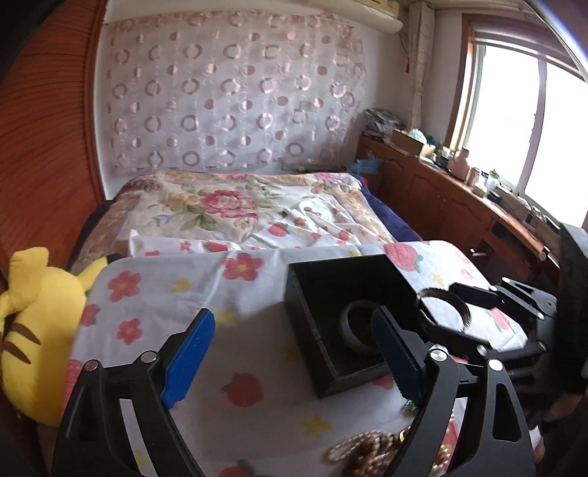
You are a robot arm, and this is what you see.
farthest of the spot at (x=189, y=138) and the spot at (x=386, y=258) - The spot at (x=189, y=138)
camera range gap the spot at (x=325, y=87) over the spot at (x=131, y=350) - 1.42 meters
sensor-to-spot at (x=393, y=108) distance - 1.84 meters
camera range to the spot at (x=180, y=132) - 1.51 meters
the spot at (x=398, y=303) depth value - 0.24 meters
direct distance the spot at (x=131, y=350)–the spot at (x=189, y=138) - 1.88 meters
